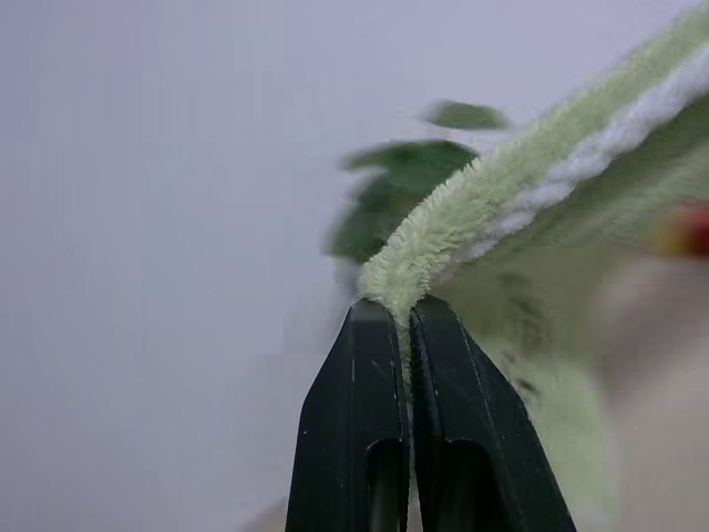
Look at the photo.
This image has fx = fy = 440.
Could you estimate how far pixel (351, 325) is from the camera? 79 millimeters.
Length of the straight line joining pixel (478, 174) and pixel (351, 325)? 38 millimeters.
Please report the distance between the lens and pixel (470, 428). 61 millimeters.
